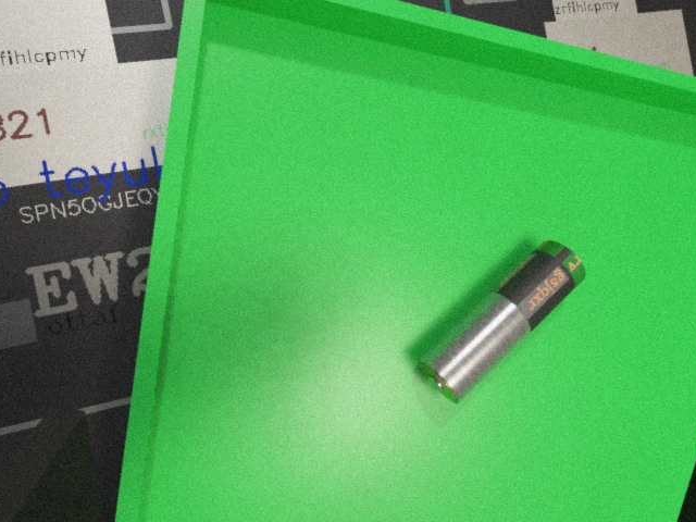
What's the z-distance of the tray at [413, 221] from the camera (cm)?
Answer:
22.9 cm or so.
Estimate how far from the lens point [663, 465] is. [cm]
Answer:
Point [663, 465] sits about 25.5 cm away.
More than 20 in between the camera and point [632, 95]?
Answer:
nope
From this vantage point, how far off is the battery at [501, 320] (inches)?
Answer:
8.4 in, roughly.
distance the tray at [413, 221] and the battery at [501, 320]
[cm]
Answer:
It comes to 4.9 cm.
